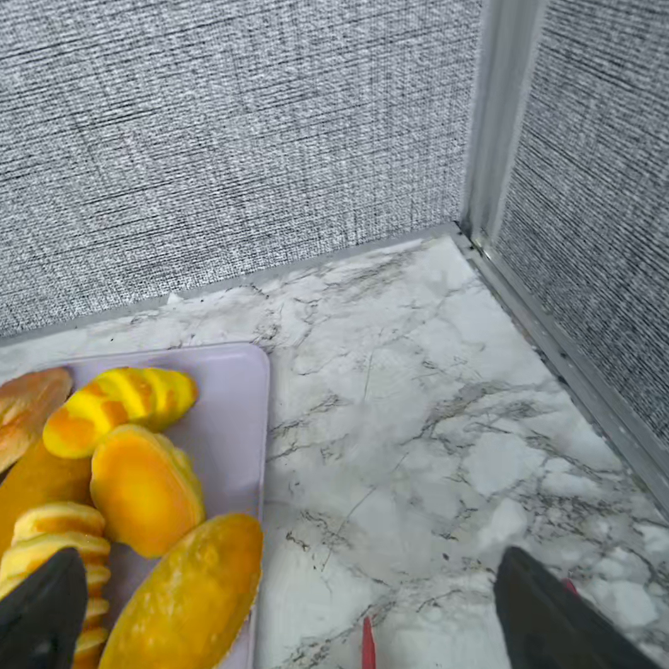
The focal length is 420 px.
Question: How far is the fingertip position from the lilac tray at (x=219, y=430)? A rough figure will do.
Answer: About 275 mm

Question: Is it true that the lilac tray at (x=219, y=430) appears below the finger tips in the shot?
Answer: No

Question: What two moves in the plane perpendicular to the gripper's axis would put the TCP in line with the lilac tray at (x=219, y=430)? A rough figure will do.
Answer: Left by 66 mm, down by 141 mm

